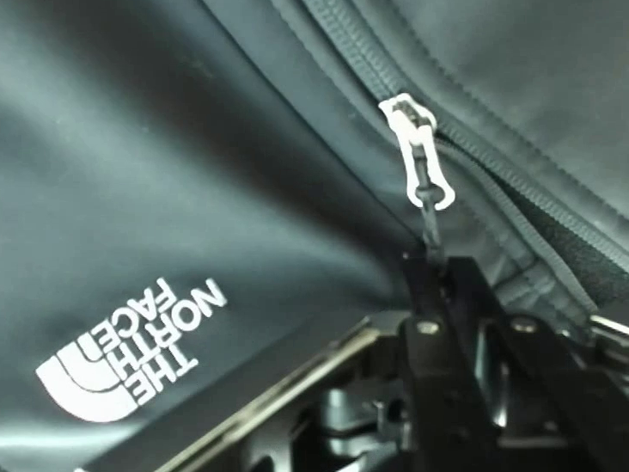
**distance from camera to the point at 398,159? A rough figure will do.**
Roughly 16 centimeters

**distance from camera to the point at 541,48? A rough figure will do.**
Roughly 15 centimeters

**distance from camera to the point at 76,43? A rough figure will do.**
Roughly 15 centimeters

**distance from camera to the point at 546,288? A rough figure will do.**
Roughly 18 centimeters

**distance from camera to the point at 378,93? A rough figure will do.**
Roughly 15 centimeters

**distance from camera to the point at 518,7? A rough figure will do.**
Roughly 15 centimeters

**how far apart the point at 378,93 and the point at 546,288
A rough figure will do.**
Roughly 8 centimeters

